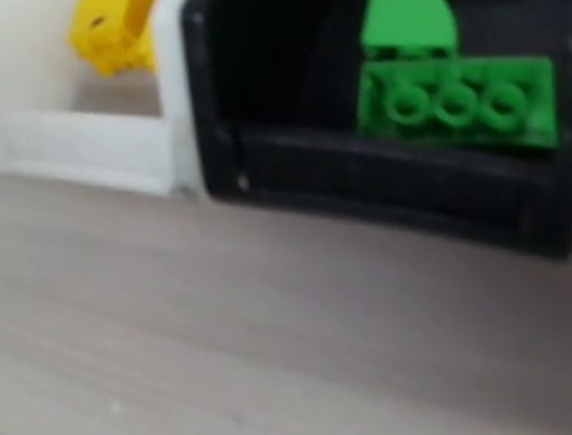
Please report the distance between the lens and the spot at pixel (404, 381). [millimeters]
203 millimeters
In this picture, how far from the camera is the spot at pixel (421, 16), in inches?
8.1 inches
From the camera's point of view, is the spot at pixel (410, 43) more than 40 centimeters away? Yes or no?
no
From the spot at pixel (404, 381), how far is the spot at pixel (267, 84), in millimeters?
111 millimeters
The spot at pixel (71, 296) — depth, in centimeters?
26.4 centimeters
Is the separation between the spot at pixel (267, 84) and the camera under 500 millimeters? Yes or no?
yes
